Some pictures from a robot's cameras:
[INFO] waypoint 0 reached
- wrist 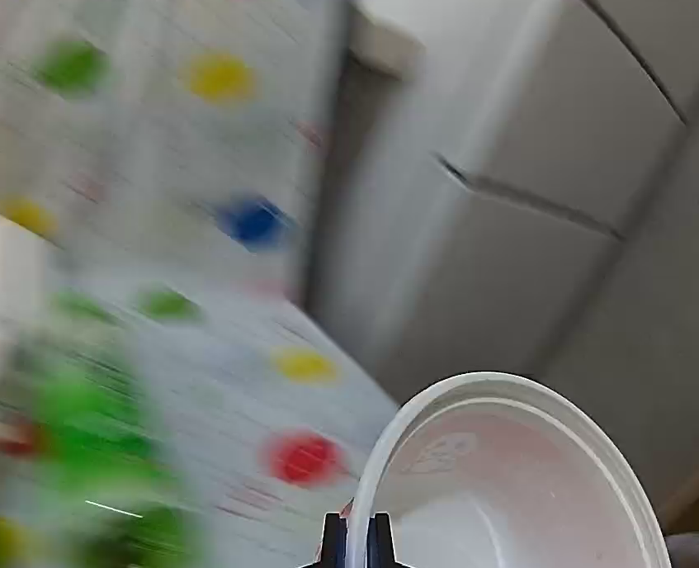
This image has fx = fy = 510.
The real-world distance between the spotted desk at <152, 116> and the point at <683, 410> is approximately 1002 mm.
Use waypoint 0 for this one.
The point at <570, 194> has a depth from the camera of 678 mm.
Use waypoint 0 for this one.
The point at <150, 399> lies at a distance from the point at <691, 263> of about 956 mm.
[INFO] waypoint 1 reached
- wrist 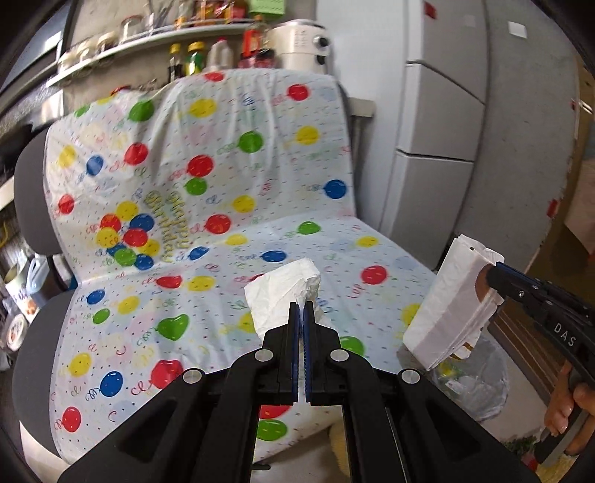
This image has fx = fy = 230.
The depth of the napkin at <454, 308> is 174 mm.
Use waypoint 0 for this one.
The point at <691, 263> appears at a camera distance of 831 mm.
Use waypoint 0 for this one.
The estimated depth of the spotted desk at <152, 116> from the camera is 361 mm.
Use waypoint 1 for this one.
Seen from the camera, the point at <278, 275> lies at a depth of 157 mm.
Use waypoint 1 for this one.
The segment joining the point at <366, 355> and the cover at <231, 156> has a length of 391 mm.
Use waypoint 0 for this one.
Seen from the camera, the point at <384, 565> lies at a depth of 84 mm.
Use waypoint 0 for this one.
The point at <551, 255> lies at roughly 747 mm from the camera.
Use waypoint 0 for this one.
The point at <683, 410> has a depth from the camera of 830 mm.
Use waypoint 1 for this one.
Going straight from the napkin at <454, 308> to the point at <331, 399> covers 172 mm.
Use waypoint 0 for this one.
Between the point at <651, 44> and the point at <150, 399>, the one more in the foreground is the point at <150, 399>.
